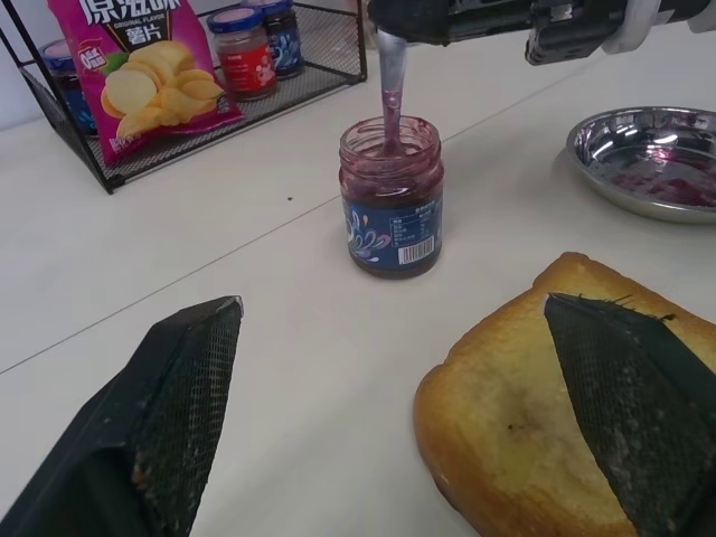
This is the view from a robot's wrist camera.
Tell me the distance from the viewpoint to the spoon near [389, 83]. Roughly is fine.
22cm
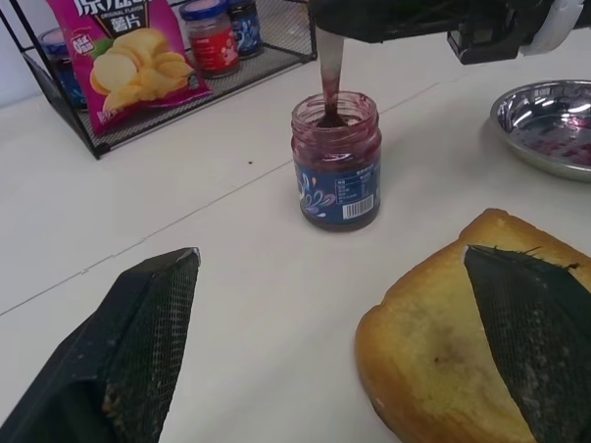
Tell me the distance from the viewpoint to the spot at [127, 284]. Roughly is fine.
7cm
